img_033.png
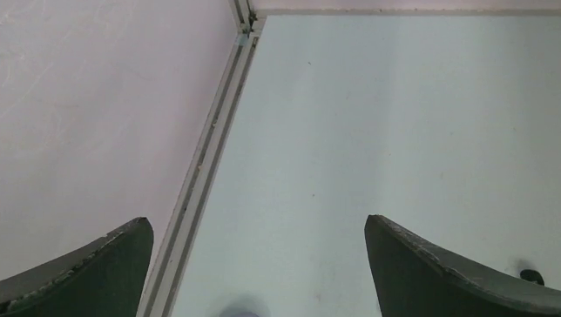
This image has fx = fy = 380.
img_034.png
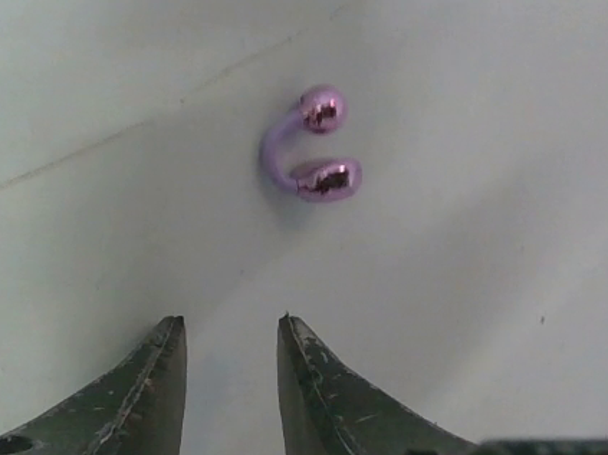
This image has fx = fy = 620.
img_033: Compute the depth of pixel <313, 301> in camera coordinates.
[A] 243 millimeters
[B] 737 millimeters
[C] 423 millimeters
[C]
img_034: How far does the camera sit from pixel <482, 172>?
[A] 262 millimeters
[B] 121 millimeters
[A]
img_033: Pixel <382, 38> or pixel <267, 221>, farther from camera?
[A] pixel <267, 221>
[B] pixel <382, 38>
[B]
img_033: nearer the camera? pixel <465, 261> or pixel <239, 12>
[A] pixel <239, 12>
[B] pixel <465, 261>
[B]
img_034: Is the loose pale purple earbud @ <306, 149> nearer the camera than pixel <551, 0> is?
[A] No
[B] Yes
[B]
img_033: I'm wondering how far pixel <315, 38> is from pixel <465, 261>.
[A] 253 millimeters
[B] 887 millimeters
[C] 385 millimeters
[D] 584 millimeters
[D]
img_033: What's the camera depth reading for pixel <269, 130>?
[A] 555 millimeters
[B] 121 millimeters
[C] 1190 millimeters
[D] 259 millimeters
[A]
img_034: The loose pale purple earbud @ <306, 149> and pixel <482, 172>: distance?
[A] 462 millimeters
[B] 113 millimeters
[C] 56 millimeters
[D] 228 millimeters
[B]
